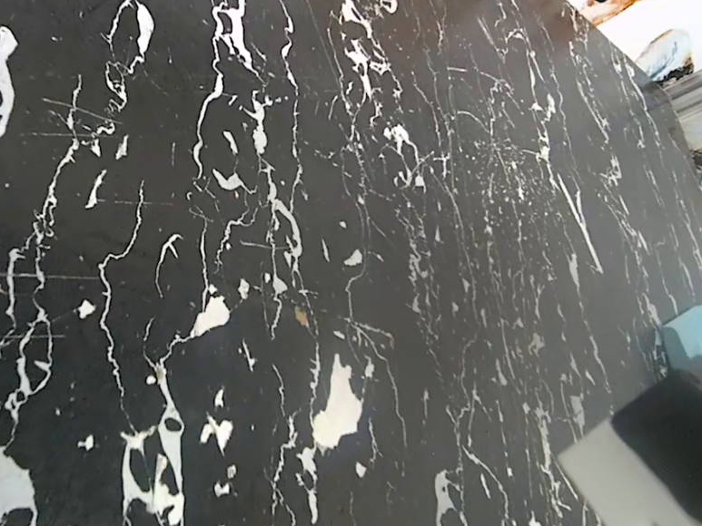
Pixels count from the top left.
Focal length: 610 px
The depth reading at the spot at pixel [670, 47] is 86 cm.
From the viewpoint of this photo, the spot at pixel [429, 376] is 33 cm away.
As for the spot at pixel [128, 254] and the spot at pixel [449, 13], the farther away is the spot at pixel [449, 13].
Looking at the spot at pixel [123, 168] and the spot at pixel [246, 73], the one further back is the spot at pixel [246, 73].
